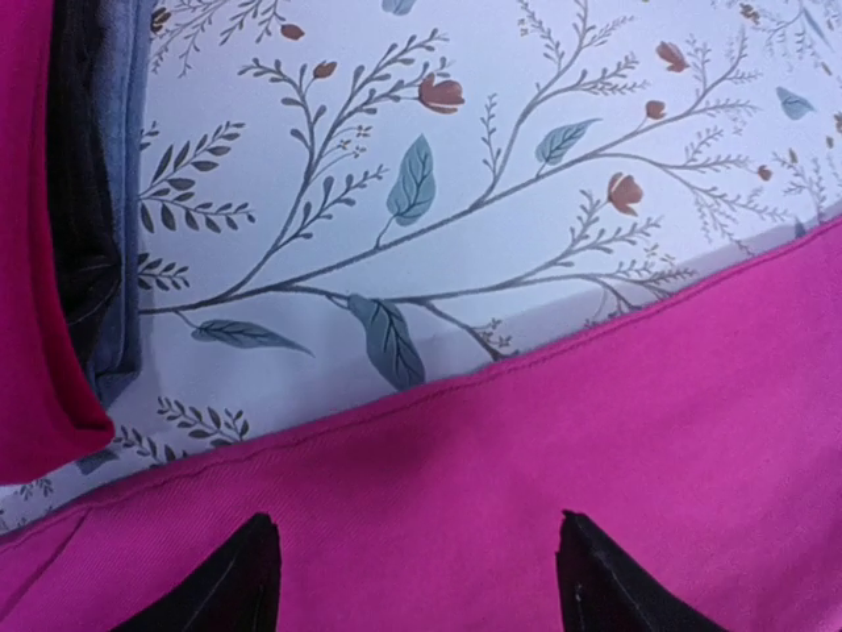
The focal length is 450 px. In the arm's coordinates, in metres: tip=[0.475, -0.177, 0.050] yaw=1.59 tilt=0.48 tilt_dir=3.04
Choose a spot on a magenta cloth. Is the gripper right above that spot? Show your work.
Magenta cloth: pixel (682, 421)
Spot straight below the gripper: (411, 480)
Offset right in the image ≈ 0.099 m
Offset up in the image ≈ 0.012 m
Image right, in the arm's axes = (cos(yaw), sin(yaw)) = (cos(1.59), sin(1.59)) = (-0.019, 1.000)
Image up, in the arm's axes = (-sin(yaw), cos(yaw)) = (-1.000, -0.019)
Move = offset right · image right + offset up · image up = 0.099 · (-0.019, 1.000) + 0.012 · (-1.000, -0.019) = (-0.014, 0.099) m
Goal = tip + move = (0.475, -0.177) + (-0.014, 0.099) = (0.461, -0.078) m
Length of the move = √((-0.014)² + 0.099²) = 0.100 m
Lined up (within 0.02 m)? 0.100 ≥ 0.02, so no
